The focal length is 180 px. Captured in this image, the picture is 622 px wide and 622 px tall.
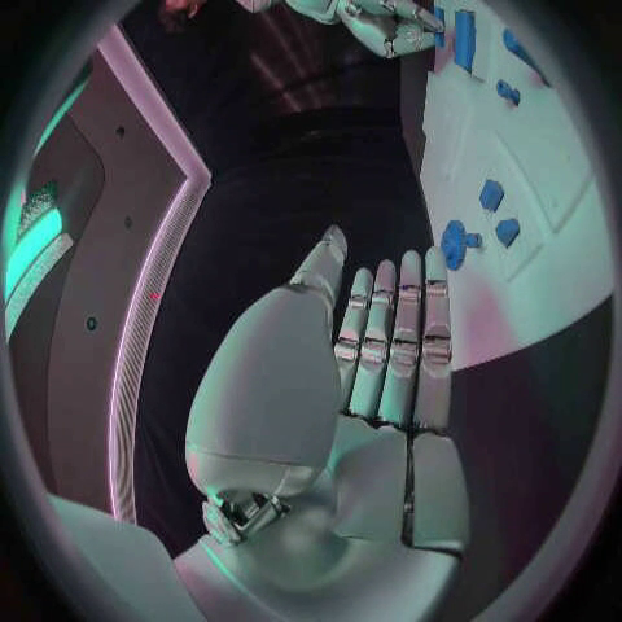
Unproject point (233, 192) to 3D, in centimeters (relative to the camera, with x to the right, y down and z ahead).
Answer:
(-58.7, -70.1, 112.2)

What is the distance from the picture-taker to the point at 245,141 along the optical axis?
3.662 ft

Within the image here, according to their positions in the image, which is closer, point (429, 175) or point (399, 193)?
point (429, 175)

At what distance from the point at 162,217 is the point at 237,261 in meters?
0.90

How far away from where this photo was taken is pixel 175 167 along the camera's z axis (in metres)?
1.05

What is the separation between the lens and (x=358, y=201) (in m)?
0.76

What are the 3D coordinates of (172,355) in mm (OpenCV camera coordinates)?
(-838, 225, 839)

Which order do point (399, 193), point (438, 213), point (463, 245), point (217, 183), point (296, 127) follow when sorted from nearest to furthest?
1. point (463, 245)
2. point (438, 213)
3. point (399, 193)
4. point (296, 127)
5. point (217, 183)

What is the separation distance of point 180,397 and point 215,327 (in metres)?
0.39

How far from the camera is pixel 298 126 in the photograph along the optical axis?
3.171 feet

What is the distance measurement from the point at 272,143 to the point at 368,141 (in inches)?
28.20

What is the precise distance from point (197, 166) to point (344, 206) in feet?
4.82

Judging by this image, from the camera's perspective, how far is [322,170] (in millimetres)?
904

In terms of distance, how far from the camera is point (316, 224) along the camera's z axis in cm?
78.6

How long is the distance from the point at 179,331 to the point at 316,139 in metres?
1.36

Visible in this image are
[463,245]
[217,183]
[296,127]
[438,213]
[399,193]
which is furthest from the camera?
[217,183]

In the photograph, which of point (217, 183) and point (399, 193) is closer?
point (399, 193)

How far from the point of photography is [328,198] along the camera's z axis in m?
0.82

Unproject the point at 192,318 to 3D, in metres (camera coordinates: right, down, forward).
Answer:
(-0.690, 0.041, 0.867)

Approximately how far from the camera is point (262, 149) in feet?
3.75

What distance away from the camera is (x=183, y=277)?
1009mm

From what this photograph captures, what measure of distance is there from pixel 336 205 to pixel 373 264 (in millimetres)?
327

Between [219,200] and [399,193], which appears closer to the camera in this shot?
[399,193]
